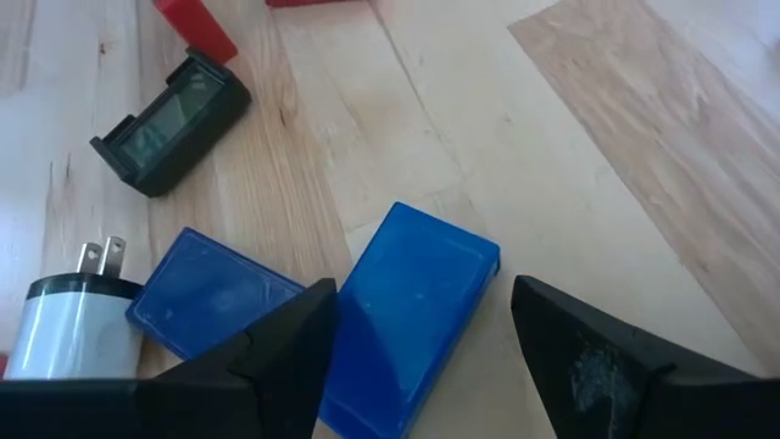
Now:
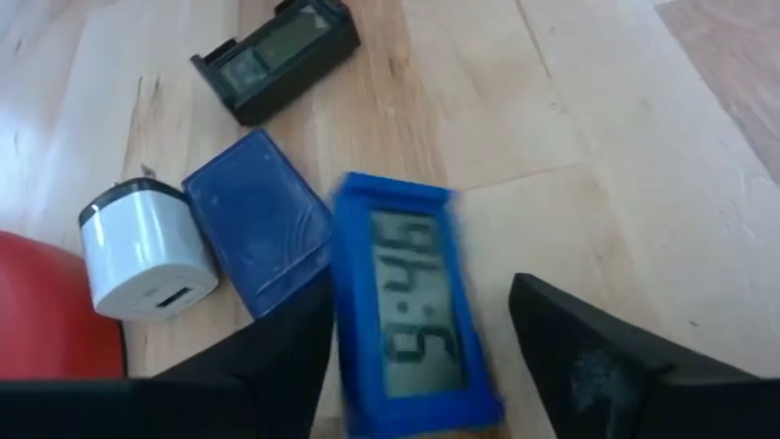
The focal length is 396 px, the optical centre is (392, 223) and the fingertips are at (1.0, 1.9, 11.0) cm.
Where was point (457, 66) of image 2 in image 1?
[342, 108]
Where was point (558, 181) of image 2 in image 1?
[437, 203]
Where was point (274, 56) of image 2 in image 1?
[170, 126]
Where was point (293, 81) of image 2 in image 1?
[191, 147]
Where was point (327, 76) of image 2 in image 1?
[224, 137]
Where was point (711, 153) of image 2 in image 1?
[565, 155]
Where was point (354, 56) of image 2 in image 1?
[247, 113]
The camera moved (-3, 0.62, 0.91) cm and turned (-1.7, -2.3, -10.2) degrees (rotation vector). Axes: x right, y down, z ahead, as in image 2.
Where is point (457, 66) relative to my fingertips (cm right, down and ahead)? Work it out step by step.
Match in image 1: (342, 108)
Lens distortion: small
Corrected for the turn = (342, 108) rotated by (1.7, 2.3, 10.2) degrees = (380, 90)
Disparity in x = 380 − 457 = -77 px
Pixels from centre = 380 − 392 = -12 px
Depth = (focal length × move right − pixels from centre × move ahead) / disparity = (396 × (-3) − (-12) × 0.91) / (-77) = (-1188 − (-10.92)) / (-77) = -1177.08 / (-77) = 15.3 cm
Right of the camera = (x − centre x) × depth / focal length = (457 − 392) × 15.3 / 396 = 2.5 cm
Down from the camera = (y − centre y) × depth / focal length = (66 − 223) × 15.3 / 396 = -6.1 cm
Offset = (right, down, depth) − fingertips = (2.5, -6.1, 15.3) − (1.0, 1.9, 11.0) = (1.5, -8.0, 4.3) cm
Between the fingers? no
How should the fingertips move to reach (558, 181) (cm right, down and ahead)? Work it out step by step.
Match in image 1: (437, 203)
Lens distortion: small
Corrected for the turn = (437, 203) rotated by (1.7, 2.3, 10.2) degrees = (457, 201)
Disparity in x = 457 − 558 = -101 px
Pixels from centre = 457 − 392 = 65 px
Depth = (focal length × move right − pixels from centre × move ahead) / disparity = (396 × (-3) − 65 × 0.91) / (-101) = (-1188 − 59.15) / (-101) = -1247.15 / (-101) = 12.3 cm
Right of the camera = (x − centre x) × depth / focal length = (558 − 392) × 12.3 / 396 = 5.2 cm
Down from the camera = (y − centre y) × depth / focal length = (181 − 223) × 12.3 / 396 = -1.3 cm
Offset = (right, down, depth) − fingertips = (5.2, -1.3, 12.3) − (1.0, 1.9, 11.0) = (4.2, -3.2, 1.3) cm
Between the fingers? no
